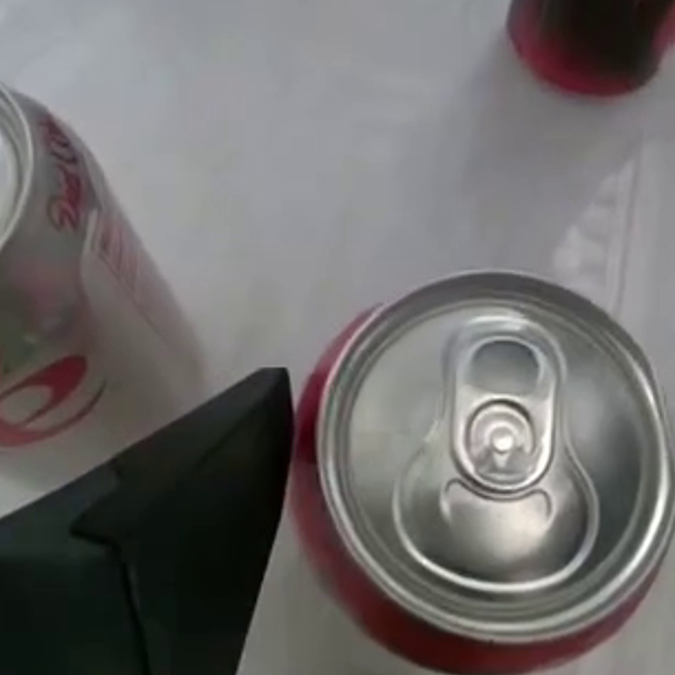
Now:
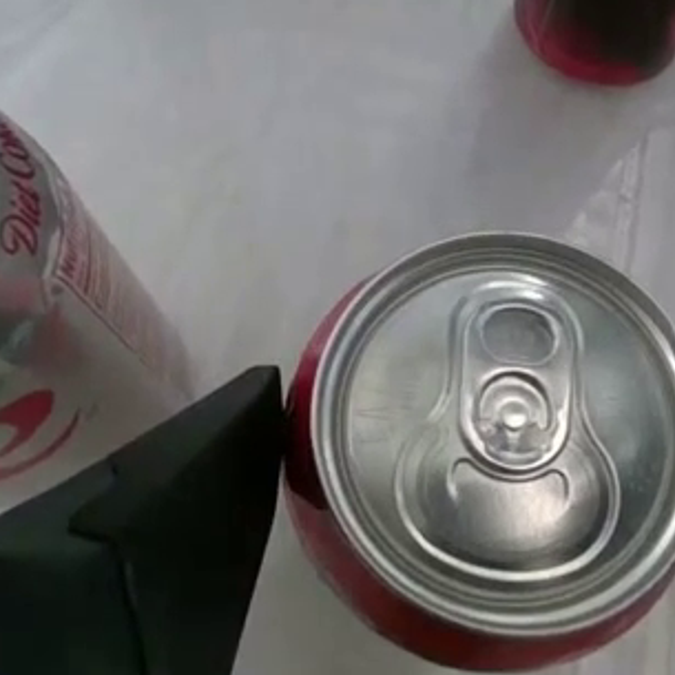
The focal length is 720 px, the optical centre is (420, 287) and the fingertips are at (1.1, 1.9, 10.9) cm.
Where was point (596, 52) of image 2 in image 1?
[585, 64]
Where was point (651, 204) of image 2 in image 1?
[640, 208]
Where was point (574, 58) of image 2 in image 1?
[564, 70]
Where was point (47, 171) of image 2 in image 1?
[86, 159]
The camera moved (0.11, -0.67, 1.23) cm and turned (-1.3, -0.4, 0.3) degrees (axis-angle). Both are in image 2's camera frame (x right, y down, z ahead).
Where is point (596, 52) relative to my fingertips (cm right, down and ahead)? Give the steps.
Same point in image 1: (585, 64)
Lens distortion: small
With the camera's turn undone = (585, 64) rotated by (1.3, 0.4, -0.3) degrees = (590, 45)
Parallax in y = 45 − 52 = -7 px, too small to triangulate
Depth ≈ 24.9 cm
Right of the camera = (x − centre x) × depth ÷ focal length = (596 − 420) × 24.9 ÷ 720 = 6.1 cm
Down from the camera = (y − centre y) × depth ÷ focal length = (52 − 287) × 24.9 ÷ 720 = -8.1 cm
Offset = (right, down, depth) − fingertips = (6.1, -8.1, 24.9) − (1.1, 1.9, 10.9) = (5.0, -10.0, 14.0) cm
Between the fingers? no
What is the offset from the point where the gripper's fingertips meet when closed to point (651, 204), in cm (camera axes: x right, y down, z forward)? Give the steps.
Same point in image 1: (640, 208)
Lens distortion: small
With the camera's turn undone = (640, 208) rotated by (1.3, 0.4, -0.3) degrees = (646, 190)
Parallax in y = 190 − 204 = -14 px
Pixels from centre = 190 − 287 = -97 px
Depth = (focal length × move down − pixels from centre × move ahead) ÷ parallax = (720 × (-0.67) − (-97) × 1.23) ÷ (-14) = (-482.4 − (-119.31)) ÷ (-14) = -363.09 ÷ (-14) = 25.9 cm
Right of the camera = (x − centre x) × depth ÷ focal length = (651 − 420) × 25.9 ÷ 720 = 8.3 cm
Down from the camera = (y − centre y) × depth ÷ focal length = (204 − 287) × 25.9 ÷ 720 = -3.0 cm
Offset = (right, down, depth) − fingertips = (8.3, -3.0, 25.9) − (1.1, 1.9, 10.9) = (7.2, -4.9, 15.0) cm
Between the fingers? no
